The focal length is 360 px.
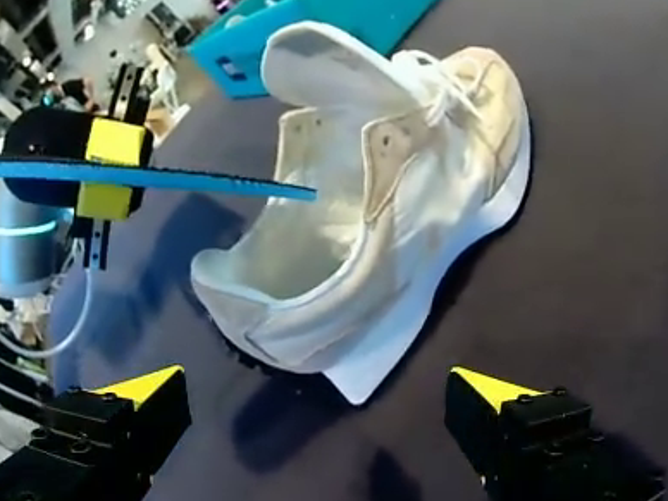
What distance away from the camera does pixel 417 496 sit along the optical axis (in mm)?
162

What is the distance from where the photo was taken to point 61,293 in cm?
68.7

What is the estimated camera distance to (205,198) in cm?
47.7

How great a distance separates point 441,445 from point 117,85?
0.965 ft

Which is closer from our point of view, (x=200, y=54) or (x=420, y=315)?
(x=420, y=315)

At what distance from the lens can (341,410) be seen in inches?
8.51

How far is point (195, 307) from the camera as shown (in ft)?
1.169

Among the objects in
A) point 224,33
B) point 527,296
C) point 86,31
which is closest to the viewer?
point 527,296

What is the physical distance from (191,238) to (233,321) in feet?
1.026

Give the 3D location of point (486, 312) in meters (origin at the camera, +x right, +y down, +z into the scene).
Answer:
(0.091, 0.037, 0.202)

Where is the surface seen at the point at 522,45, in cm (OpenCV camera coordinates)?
(20.5, -21.7, 30.5)

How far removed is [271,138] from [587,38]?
41.2cm

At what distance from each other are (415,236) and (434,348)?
75mm

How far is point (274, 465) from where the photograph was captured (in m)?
0.215

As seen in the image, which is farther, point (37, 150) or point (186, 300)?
point (186, 300)

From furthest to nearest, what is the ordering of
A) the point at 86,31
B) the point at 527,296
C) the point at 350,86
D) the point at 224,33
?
the point at 86,31, the point at 224,33, the point at 527,296, the point at 350,86

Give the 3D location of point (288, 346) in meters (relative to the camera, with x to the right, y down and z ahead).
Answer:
(-0.022, 0.047, 0.171)

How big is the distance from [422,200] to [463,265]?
0.240ft

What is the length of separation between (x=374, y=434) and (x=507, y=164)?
0.184 metres

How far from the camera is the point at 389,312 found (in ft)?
0.636

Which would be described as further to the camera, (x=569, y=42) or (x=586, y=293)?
(x=569, y=42)

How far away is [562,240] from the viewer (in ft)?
0.641

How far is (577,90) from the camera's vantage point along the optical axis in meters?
0.241
